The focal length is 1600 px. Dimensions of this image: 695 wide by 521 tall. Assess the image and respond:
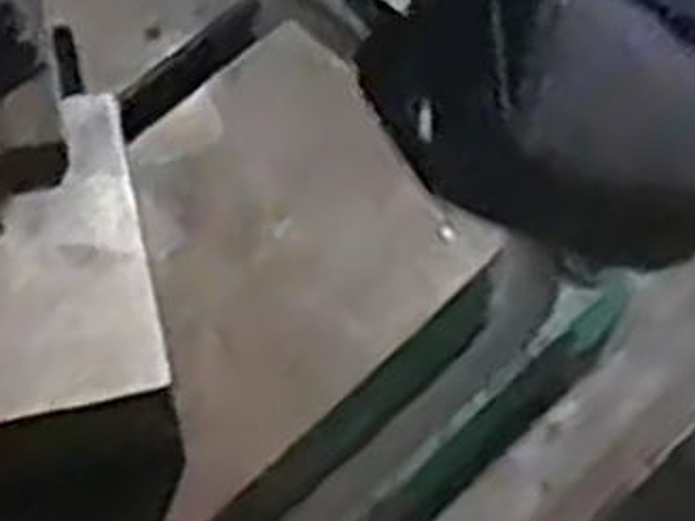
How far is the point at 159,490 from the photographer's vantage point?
1.945 ft

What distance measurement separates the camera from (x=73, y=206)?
0.553m

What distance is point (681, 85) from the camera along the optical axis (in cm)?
22.7

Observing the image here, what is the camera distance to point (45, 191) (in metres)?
0.554

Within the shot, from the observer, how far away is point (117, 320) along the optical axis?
0.537m

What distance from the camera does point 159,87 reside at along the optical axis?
2.183 ft
